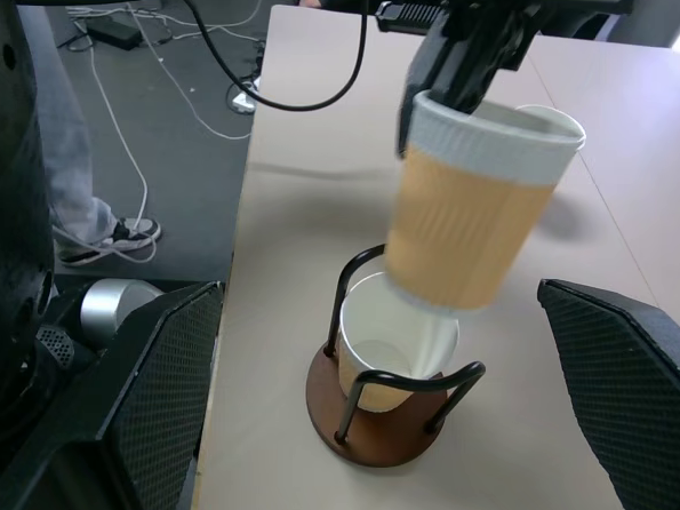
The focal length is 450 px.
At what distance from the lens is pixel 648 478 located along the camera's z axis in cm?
6.9

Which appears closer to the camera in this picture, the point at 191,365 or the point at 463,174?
the point at 191,365

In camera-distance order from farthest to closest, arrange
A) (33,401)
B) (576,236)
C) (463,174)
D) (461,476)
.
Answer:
(576,236)
(33,401)
(461,476)
(463,174)

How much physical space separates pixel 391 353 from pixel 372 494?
0.09 m

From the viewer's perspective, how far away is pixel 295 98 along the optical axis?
20.71 inches

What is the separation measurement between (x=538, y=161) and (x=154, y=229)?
4.307ft

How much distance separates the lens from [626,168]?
1.695ft

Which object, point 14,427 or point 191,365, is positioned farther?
point 14,427

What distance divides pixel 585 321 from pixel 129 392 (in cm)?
8.0

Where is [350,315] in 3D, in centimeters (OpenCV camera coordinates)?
(0.6, 3.5, 26.5)

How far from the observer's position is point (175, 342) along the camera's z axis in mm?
76

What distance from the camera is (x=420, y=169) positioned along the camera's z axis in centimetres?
18.5

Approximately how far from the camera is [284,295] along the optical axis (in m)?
0.37

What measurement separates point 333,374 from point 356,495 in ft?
0.25

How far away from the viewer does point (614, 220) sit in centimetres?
46.2

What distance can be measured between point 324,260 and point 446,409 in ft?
0.56

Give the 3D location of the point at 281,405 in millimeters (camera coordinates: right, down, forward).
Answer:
(-40, 104, 311)

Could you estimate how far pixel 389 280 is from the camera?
22.4cm

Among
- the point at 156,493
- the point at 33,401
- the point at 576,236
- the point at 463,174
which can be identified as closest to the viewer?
the point at 156,493

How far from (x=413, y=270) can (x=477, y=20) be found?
112 mm

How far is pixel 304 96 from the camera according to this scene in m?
0.53

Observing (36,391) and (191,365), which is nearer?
(191,365)

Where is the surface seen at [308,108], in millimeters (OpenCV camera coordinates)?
(-37, -168, 511)
